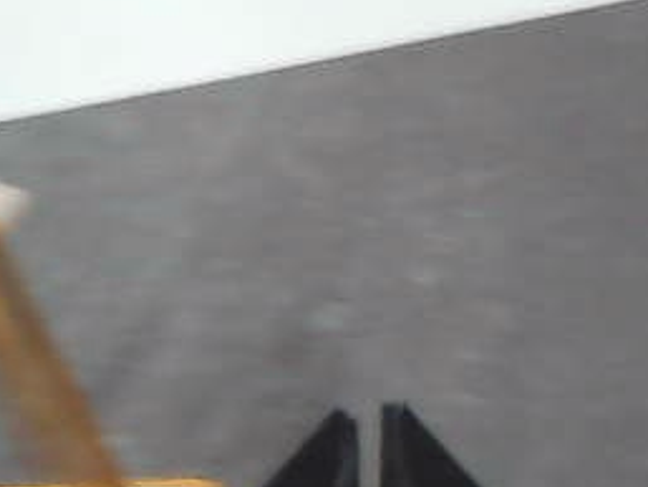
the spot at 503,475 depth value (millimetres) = 414
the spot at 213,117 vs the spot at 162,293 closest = spot at 162,293
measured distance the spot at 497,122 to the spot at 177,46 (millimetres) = 277
